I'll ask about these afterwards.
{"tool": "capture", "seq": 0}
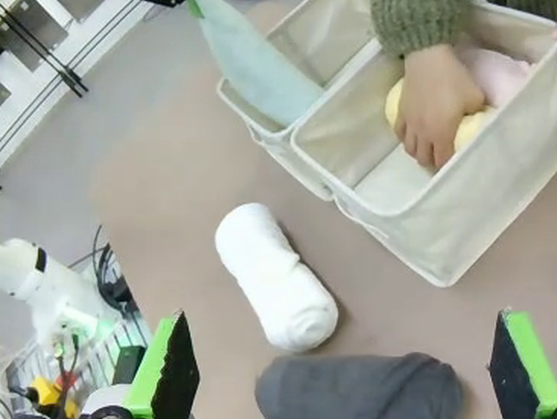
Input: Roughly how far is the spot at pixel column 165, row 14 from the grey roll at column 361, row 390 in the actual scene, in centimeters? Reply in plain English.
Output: About 405.8 cm.
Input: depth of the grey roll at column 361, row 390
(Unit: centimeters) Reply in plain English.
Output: 49.9 cm.
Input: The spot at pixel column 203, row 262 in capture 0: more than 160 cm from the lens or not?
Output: Nope
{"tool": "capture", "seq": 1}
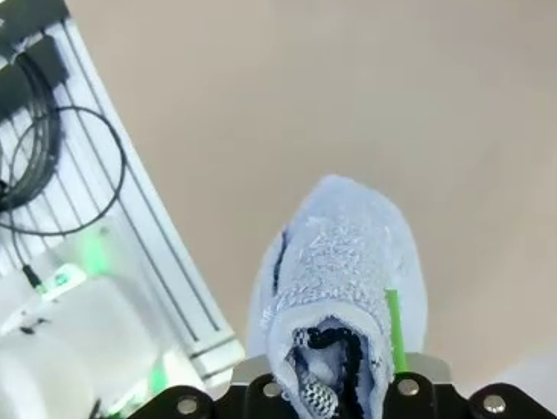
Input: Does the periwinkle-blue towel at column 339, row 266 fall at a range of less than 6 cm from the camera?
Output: Nope
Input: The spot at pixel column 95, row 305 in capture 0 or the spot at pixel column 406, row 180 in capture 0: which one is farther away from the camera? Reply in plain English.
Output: It would be the spot at pixel column 95, row 305 in capture 0.
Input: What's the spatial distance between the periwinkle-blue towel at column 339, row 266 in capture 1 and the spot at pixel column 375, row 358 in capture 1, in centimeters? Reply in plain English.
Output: Approximately 2.9 cm.
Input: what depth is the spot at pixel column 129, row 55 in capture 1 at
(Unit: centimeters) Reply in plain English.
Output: It's 46.5 cm away.
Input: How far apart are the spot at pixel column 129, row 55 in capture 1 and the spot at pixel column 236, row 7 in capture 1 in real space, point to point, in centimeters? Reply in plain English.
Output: Roughly 10.3 cm in a straight line.
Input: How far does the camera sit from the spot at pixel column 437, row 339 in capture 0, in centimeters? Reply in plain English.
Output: It's 55.7 cm away.
